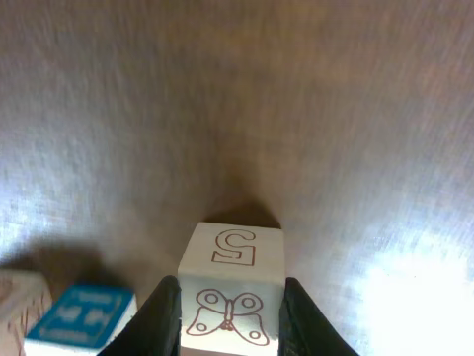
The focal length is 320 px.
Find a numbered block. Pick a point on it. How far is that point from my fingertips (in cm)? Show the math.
Where the fingertips would meet: at (228, 294), depth ≈ 9.5 cm
Numbered block: at (230, 272), depth ≈ 9.0 cm
Forward = object depth − fingertip depth = 9.0 − 9.5 = -0.5 cm
Right of the fingertips ≈ 0.1 cm
Down from the fingertips ≈ -0.8 cm
Distance = √(forward² + right² + down²) = √((-0.5)² + 0.1² + (-0.8)²) = 0.9 cm
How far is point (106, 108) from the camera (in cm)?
10.6
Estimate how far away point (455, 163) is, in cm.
9.7
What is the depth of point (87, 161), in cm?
11.5
